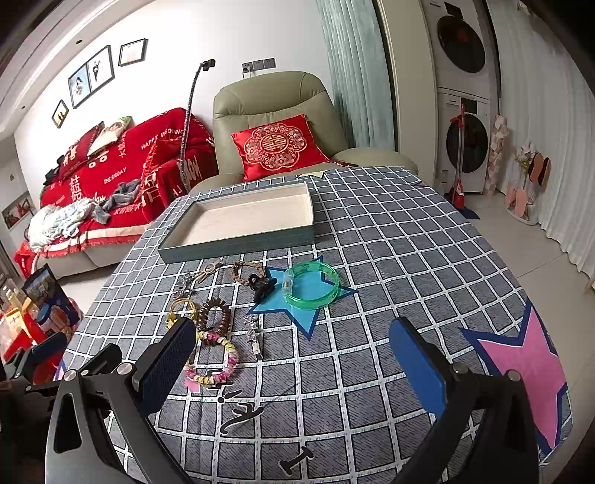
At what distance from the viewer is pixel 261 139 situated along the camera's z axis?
105.1 centimetres

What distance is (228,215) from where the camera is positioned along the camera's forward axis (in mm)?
507

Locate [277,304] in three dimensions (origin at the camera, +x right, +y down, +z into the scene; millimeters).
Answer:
(-17, 63, 283)

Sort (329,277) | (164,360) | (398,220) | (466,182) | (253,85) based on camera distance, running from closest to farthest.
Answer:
(164,360) < (329,277) < (398,220) < (253,85) < (466,182)

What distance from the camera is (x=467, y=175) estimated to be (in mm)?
1381

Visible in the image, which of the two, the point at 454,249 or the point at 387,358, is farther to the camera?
the point at 454,249

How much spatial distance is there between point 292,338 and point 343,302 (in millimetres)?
77

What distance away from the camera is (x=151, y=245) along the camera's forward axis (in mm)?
477

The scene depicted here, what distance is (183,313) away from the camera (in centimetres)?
29.3

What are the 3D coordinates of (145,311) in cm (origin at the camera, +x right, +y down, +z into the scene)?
(-23.4, 9.1, 30.5)

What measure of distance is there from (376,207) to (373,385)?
34.7 centimetres

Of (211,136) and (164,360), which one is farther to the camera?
(211,136)

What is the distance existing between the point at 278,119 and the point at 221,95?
16.44 inches

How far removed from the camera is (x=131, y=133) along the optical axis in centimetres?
133.8

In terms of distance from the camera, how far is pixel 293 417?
167 millimetres

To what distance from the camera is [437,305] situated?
23.2 cm

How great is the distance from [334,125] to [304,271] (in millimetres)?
1208

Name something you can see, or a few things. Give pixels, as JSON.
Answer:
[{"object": "green bangle", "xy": [311, 285]}, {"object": "bead bracelet", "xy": [216, 357]}]
